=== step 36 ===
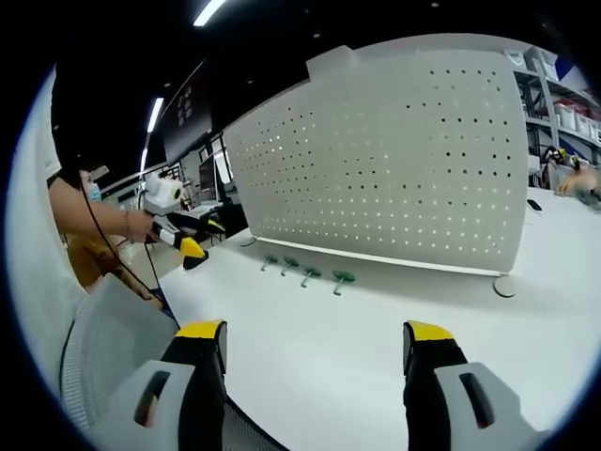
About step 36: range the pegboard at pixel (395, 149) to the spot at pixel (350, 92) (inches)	5
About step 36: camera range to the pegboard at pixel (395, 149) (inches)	11
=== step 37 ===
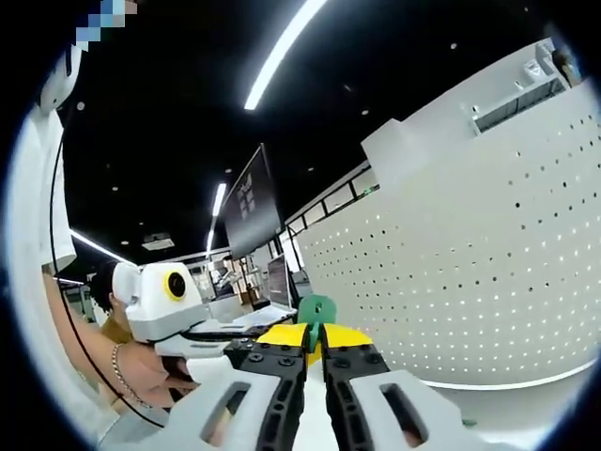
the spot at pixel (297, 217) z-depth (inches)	226
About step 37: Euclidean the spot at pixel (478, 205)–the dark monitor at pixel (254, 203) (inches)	30
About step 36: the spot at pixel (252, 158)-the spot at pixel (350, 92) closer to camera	spot at pixel (350, 92)
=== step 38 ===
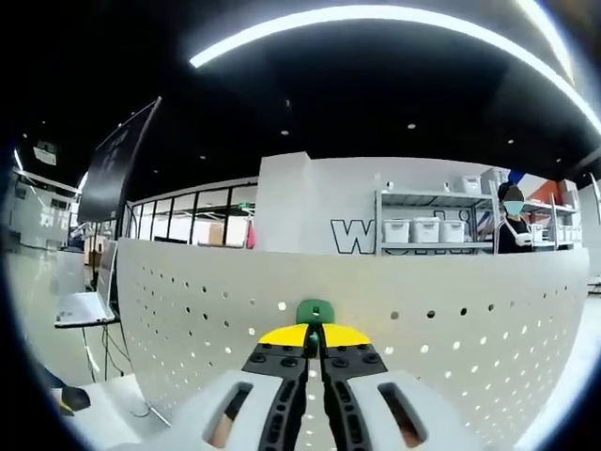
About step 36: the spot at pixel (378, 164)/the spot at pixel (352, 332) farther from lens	spot at pixel (378, 164)
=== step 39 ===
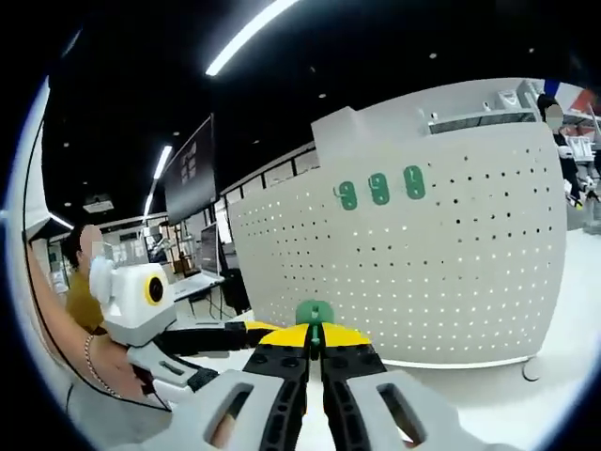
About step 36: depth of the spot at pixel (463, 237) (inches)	10
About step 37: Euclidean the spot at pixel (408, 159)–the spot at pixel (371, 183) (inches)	52
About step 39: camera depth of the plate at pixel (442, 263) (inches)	9
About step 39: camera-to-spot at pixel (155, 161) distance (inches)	105
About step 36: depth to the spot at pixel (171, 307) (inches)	14
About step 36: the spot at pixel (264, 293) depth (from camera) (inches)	14
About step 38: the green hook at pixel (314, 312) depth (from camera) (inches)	5
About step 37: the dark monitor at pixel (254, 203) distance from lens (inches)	31
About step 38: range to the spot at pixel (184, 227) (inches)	156
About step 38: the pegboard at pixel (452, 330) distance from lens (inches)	4
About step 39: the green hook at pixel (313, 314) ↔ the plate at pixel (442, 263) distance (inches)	8
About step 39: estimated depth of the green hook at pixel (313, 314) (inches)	5
